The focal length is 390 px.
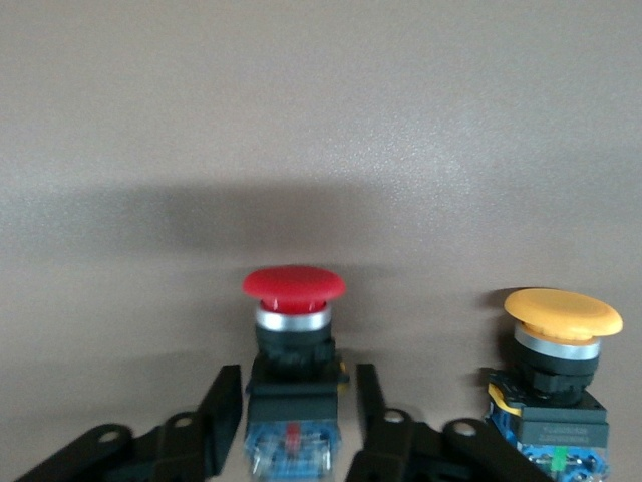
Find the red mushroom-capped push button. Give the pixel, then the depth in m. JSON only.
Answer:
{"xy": [294, 346], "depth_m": 0.135}

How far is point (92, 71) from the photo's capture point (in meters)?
0.154

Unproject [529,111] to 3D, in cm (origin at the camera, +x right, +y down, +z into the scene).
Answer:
(8.2, -5.2, 15.3)

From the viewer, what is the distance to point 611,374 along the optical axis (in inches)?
6.59

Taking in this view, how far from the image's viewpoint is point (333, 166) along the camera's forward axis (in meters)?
0.157

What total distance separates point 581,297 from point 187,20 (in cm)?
18.8

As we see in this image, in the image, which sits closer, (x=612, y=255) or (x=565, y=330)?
(x=565, y=330)

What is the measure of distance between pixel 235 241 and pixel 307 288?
0.147 feet

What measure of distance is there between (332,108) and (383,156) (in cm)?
2.8

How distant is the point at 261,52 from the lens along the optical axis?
15.2 cm

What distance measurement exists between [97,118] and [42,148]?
2.7 centimetres

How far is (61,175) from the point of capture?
0.160 m

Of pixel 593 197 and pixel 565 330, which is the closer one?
pixel 565 330

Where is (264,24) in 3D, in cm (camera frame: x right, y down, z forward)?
(-2.3, -8.5, 15.0)

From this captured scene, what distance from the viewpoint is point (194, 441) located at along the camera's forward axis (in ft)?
0.341

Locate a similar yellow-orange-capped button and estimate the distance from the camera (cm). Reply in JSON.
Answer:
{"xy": [560, 367], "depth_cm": 13.8}

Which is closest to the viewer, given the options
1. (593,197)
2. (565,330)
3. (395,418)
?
(395,418)

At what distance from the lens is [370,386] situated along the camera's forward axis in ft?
0.450

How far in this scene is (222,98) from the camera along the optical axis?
155 mm
